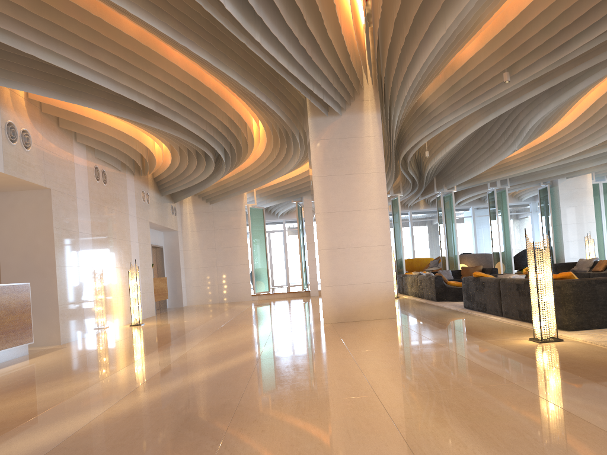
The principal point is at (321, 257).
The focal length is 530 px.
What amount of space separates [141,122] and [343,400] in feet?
21.5

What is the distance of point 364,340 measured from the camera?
650cm

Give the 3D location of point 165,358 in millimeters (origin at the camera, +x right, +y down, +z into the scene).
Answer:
(-1875, 1206, 6317)

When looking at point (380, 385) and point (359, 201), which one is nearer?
point (380, 385)

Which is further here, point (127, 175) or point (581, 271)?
point (581, 271)

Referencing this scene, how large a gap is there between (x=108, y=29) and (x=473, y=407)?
19.0 feet

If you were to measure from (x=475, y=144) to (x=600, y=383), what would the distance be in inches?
463

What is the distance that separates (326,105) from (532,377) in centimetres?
615

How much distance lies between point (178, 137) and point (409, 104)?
170 inches

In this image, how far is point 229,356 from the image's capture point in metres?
6.03

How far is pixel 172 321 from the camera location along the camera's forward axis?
11.9 meters

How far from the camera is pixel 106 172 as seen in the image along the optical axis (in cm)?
1144

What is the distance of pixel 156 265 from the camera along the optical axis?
694 inches

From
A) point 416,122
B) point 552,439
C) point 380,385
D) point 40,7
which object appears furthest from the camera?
point 416,122

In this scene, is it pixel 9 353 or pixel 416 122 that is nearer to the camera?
pixel 9 353

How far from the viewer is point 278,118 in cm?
916

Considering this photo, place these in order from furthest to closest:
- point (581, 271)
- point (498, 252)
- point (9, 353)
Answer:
point (498, 252)
point (581, 271)
point (9, 353)

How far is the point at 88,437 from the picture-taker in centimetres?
323

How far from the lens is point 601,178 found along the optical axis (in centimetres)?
1969

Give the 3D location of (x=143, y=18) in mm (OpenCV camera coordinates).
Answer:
(-1757, -2355, 5173)

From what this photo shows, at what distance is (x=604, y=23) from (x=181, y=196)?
1320 cm

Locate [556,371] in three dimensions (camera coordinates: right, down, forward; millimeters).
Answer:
(1817, 878, 4070)

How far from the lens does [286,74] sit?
706cm
